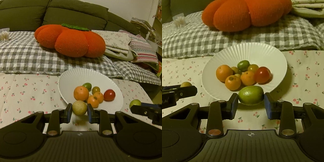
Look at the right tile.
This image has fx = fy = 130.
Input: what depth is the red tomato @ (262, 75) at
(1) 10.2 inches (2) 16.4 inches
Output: 1
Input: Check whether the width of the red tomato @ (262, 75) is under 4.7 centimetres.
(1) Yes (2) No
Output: 1
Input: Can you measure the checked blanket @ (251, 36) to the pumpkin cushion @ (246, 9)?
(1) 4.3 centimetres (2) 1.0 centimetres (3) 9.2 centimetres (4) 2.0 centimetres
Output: 3
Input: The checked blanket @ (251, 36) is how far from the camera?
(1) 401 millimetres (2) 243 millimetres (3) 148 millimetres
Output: 1
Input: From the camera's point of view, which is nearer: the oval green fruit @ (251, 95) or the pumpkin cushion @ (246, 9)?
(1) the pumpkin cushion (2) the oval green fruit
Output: 2
